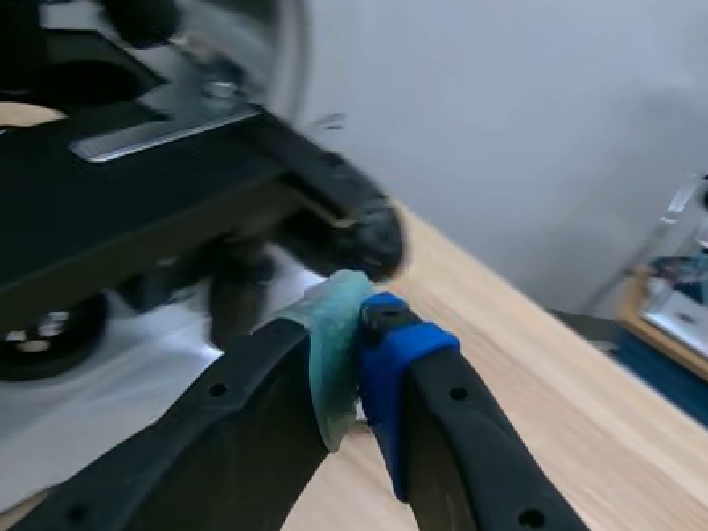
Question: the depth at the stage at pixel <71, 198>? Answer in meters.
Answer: It's 0.185 meters away.

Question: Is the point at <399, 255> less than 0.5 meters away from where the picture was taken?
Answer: yes

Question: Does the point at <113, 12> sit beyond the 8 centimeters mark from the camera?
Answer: yes

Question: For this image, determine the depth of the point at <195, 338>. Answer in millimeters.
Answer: 318 millimeters or so.

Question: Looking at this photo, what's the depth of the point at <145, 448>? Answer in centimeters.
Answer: Roughly 7.7 centimeters.

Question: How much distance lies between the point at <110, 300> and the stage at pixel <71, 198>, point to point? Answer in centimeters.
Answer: ~12.7 centimeters

